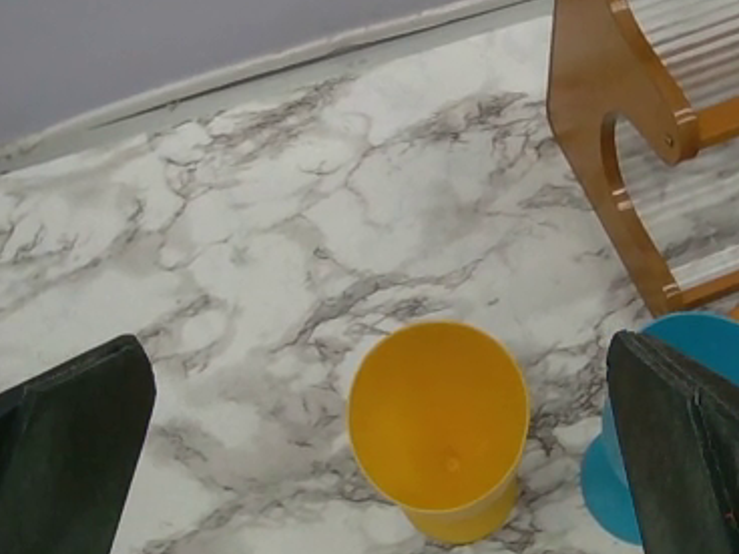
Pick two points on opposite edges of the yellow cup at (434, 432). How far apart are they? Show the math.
True size ≈ 7.8 cm
Edges: (350, 432), (525, 432)
Size in the image = 525 − 350 = 175 px
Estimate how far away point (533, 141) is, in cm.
59.9
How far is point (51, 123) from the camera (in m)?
0.658
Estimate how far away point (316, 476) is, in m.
0.501
